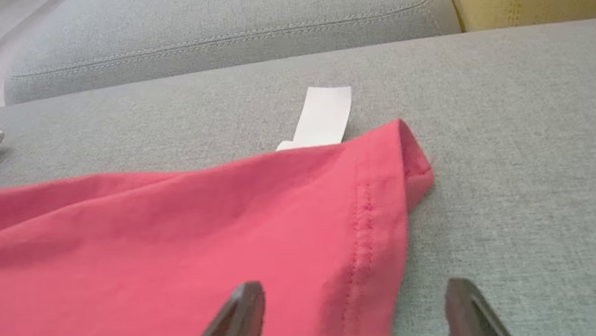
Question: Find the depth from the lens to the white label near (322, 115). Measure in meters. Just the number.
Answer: 0.239

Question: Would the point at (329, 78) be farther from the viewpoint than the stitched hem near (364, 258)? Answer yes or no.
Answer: Yes.

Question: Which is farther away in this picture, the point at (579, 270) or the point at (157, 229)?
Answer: point at (157, 229)

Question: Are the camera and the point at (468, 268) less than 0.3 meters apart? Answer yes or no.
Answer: Yes.

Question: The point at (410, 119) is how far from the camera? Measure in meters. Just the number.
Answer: 0.235

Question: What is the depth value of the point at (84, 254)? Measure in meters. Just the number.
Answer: 0.190

